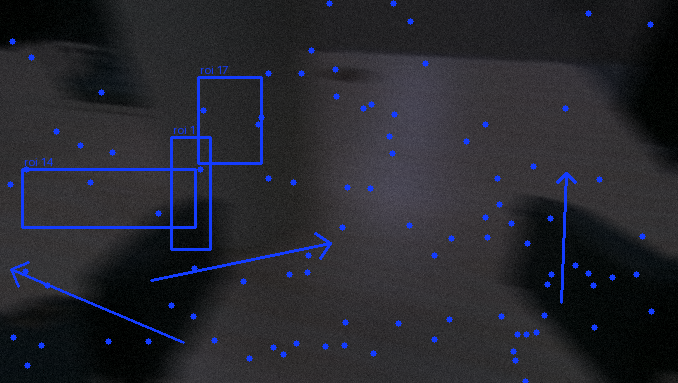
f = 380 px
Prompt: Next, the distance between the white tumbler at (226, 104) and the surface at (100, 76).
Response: approx 0.314 metres

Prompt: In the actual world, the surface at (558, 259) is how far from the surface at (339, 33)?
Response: ~1.670 metres

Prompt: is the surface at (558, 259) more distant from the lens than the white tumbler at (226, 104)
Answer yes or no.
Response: No

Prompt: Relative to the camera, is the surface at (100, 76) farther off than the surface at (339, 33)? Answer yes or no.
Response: No

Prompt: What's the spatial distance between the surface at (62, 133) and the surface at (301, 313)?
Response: It comes to 0.284 metres.

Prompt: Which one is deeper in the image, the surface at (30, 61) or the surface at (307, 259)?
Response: The surface at (30, 61) lies farther out.

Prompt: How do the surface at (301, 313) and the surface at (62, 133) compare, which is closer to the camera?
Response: The closer one is the surface at (301, 313).

